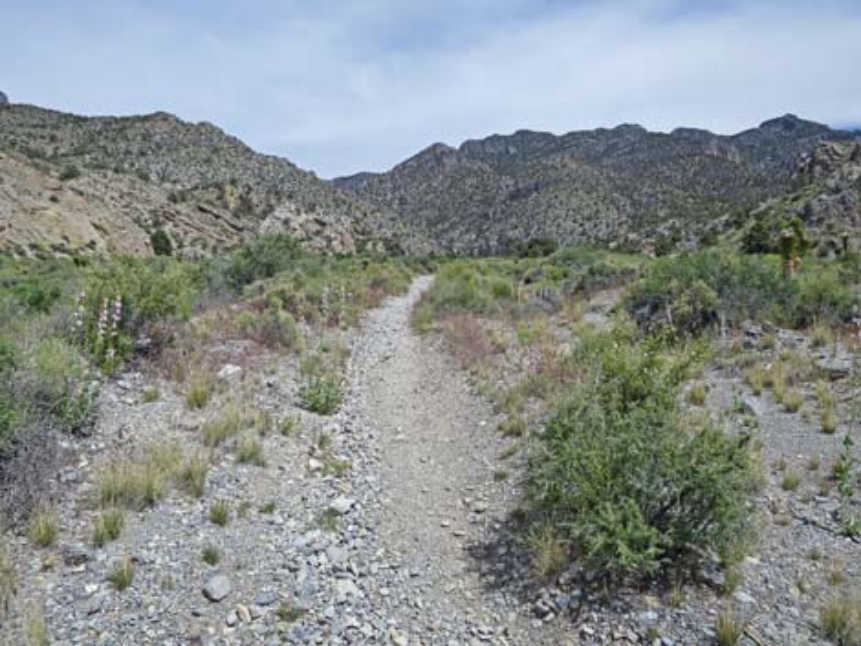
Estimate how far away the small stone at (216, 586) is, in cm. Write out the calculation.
Endpoints: (202, 588), (231, 588)
Actual size ≈ 23.2 cm
Size in pixels = 231 − 202 = 29 px
Focal length ≈ 570 px
Depth = focal length × actual size ÷ size in pixels = 570 × 23.2 ÷ 29 = 456.0 cm
